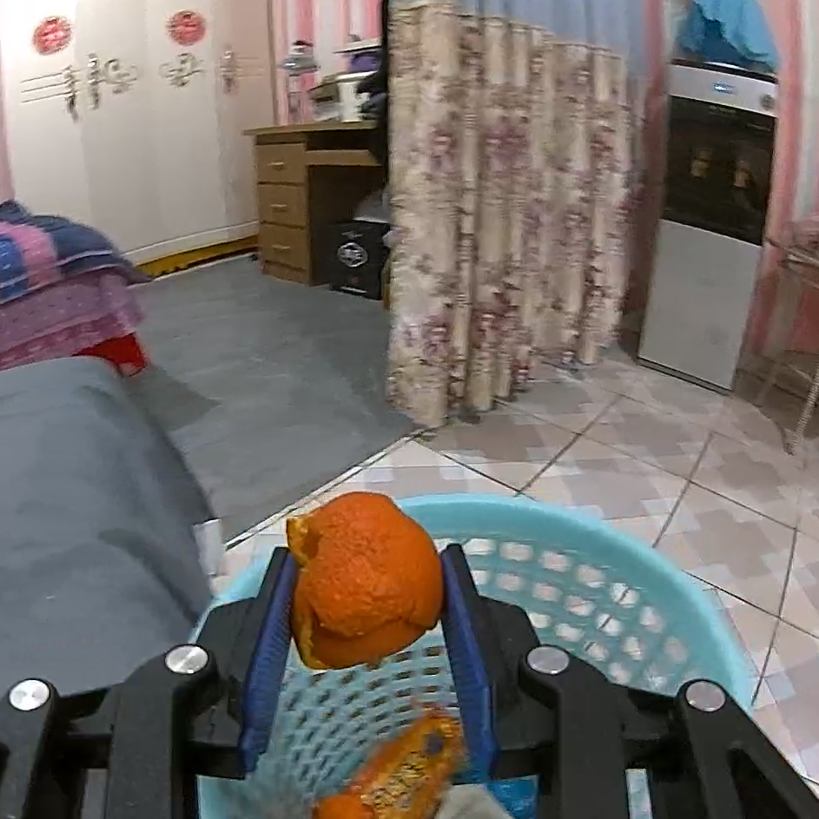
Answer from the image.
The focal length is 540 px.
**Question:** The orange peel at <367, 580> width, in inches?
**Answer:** 1.2in

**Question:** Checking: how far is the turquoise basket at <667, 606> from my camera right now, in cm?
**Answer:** 23.3cm

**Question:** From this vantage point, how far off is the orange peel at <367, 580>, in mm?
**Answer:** 98mm

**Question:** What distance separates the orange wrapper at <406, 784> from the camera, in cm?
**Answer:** 31.4cm

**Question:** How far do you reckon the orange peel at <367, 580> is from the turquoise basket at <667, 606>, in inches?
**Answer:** 8.5in

